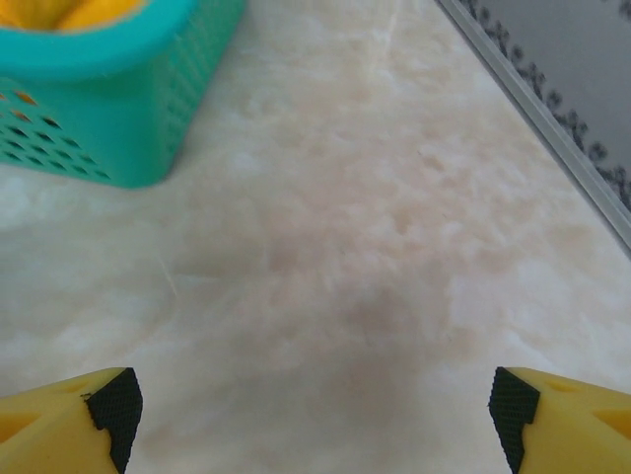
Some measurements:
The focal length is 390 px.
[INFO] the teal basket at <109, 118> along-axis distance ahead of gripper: 7.1 cm.
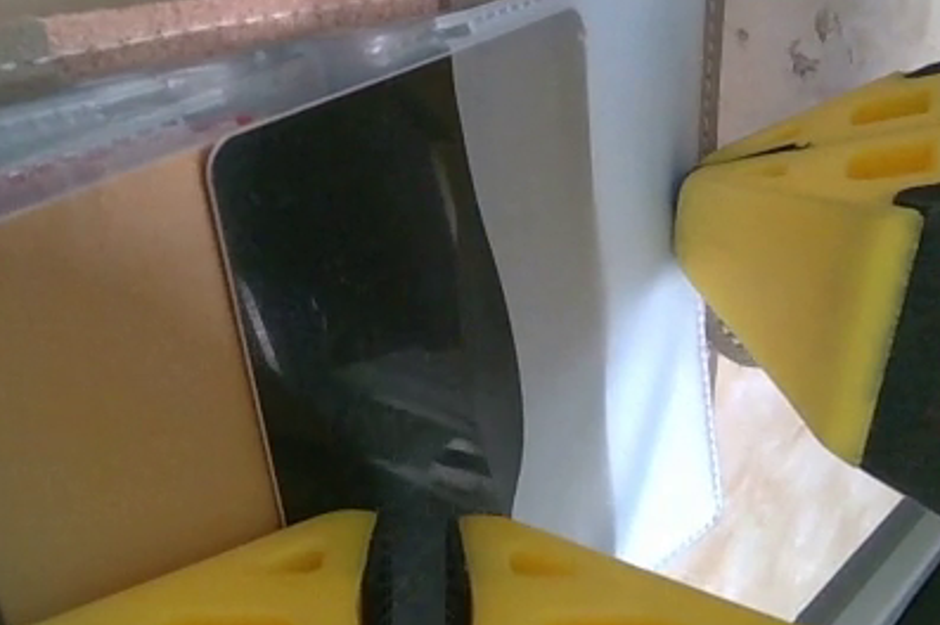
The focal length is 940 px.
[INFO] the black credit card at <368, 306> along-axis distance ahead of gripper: 1.6 cm.
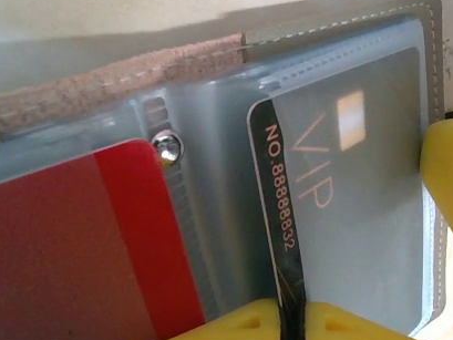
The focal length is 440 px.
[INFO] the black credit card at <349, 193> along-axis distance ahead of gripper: 1.9 cm.
